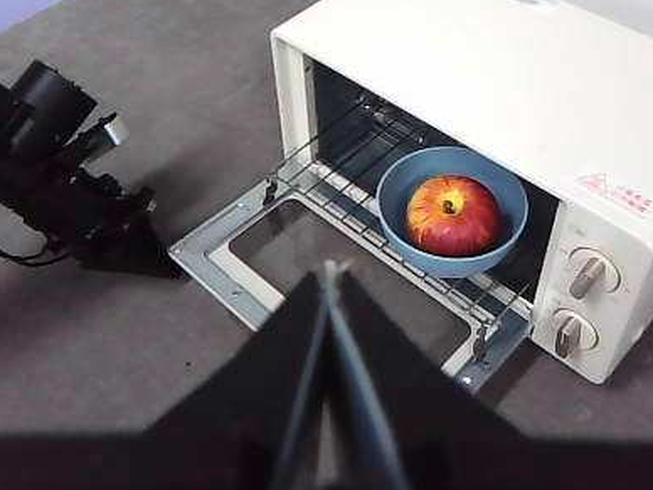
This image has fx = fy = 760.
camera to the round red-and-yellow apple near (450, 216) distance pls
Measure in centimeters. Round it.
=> About 58cm.
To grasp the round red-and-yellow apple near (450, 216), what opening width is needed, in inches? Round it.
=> About 3in.
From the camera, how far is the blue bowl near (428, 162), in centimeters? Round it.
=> About 63cm.
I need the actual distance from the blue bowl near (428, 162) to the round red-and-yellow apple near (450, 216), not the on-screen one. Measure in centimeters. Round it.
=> About 7cm.
